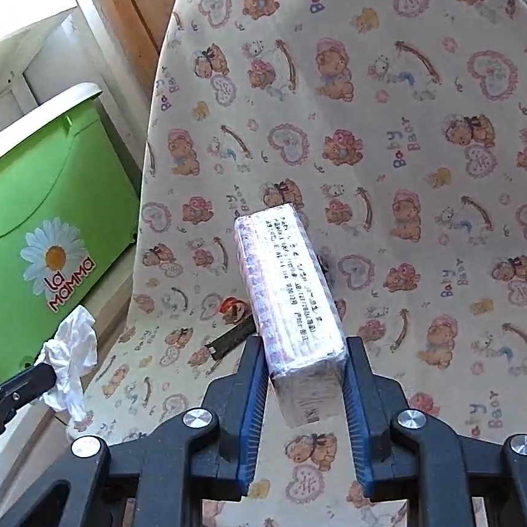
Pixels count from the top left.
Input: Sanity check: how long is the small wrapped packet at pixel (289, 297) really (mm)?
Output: 84 millimetres.
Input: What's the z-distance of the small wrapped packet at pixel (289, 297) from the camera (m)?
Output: Close to 0.120 metres.
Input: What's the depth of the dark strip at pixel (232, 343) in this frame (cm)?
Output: Around 33.7 centimetres.
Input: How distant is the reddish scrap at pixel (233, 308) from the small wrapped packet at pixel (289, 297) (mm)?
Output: About 257 millimetres apart.
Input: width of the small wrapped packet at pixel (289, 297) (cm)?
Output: About 2.5 centimetres.
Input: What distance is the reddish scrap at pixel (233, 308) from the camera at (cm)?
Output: Estimated at 36.4 centimetres.
